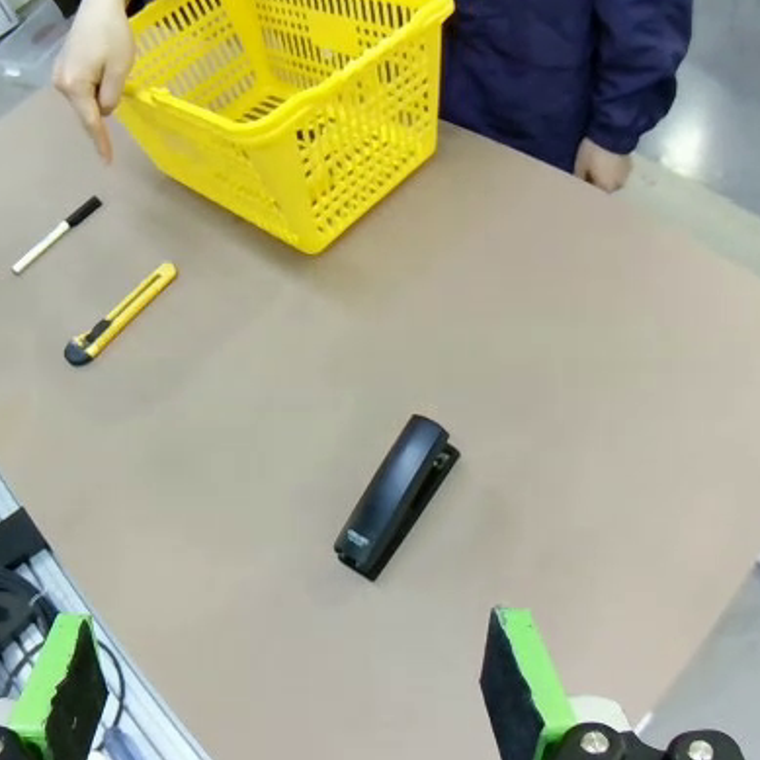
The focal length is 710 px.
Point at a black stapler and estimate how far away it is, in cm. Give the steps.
Pixel: (397, 495)
Endpoints: (351, 567), (440, 427)
Size in the image = √((440 - 351)² + (567 - 427)²) = 166 px
Actual size ≈ 11.6 cm
Depth = focal length × actual size / size in the image = 710 × 11.6 / 166 = 49.6 cm
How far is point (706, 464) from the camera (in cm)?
46.6
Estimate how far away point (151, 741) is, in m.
0.614
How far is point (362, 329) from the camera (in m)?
0.618
